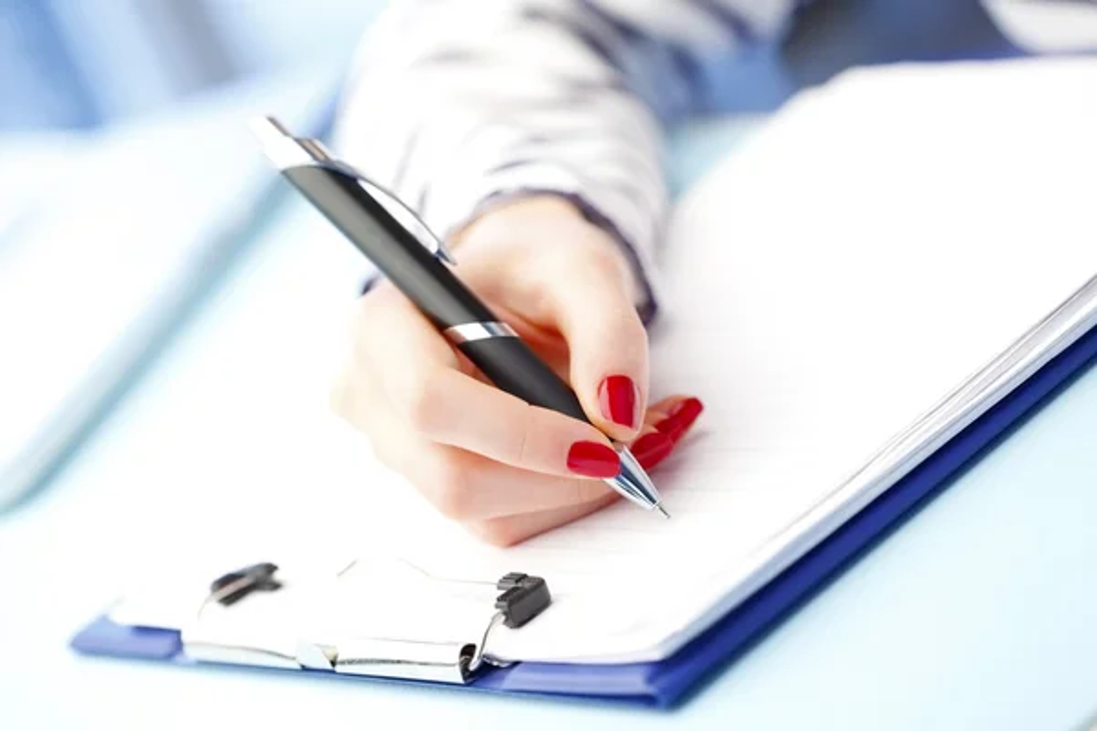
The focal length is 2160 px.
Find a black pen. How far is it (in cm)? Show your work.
Pixel: (434, 282)
Edge pixels: (266, 117), (668, 516)
Apparent size = √((668 - 266)² + (516 - 117)²) = 566 px
Real size ≈ 13.1 cm
Distance = focal length · real size / apparent size = 2160 · 13.1 / 566 = 50.0 cm
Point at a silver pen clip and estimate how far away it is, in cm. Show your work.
Pixel: (324, 158)
Edge pixels: (255, 121), (456, 260)
Apparent size = √((456 - 255)² + (260 - 121)²) = 244 px
Real size ≈ 5.9 cm
Distance = focal length · real size / apparent size = 2160 · 5.9 / 244 = 52.2 cm
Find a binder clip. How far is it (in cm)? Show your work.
Pixel: (366, 647)
Edge pixels: (183, 636), (549, 603)
Apparent size = √((549 - 183)² + (636 - 603)²) = 367 px
Real size ≈ 7.8 cm
Distance = focal length · real size / apparent size = 2160 · 7.8 / 367 = 45.9 cm
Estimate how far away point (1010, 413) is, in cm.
46.9
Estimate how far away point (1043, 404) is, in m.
0.476
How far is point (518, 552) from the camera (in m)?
0.483
